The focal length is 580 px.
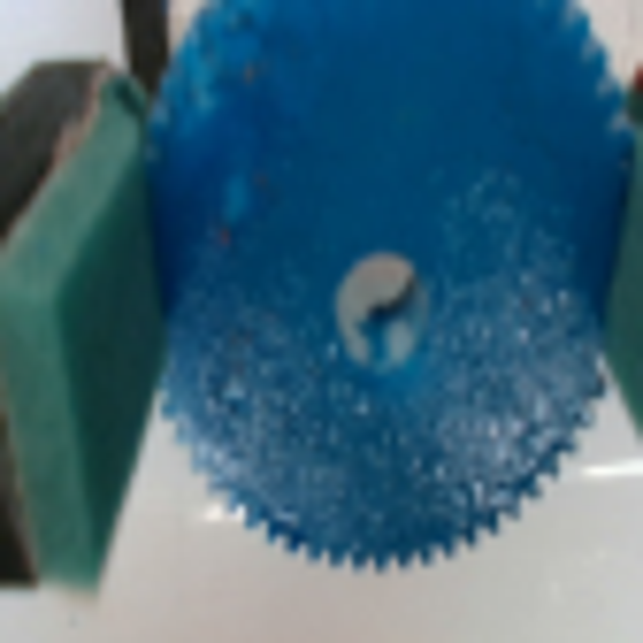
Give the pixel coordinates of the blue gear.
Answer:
(378, 302)

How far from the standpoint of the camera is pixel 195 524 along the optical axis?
1.162 feet
